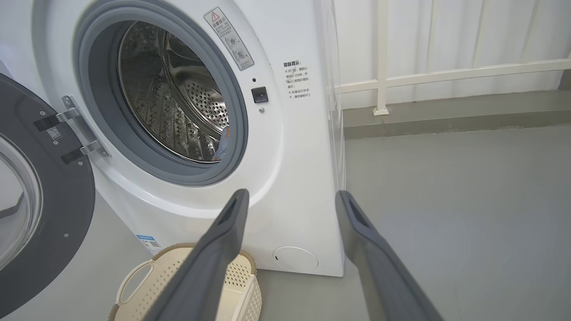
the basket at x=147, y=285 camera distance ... 0.501 m
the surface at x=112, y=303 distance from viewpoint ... 0.587 m
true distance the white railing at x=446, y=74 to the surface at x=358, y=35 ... 0.418 m
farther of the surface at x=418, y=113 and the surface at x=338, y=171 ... the surface at x=418, y=113
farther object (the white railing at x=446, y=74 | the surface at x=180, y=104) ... the white railing at x=446, y=74
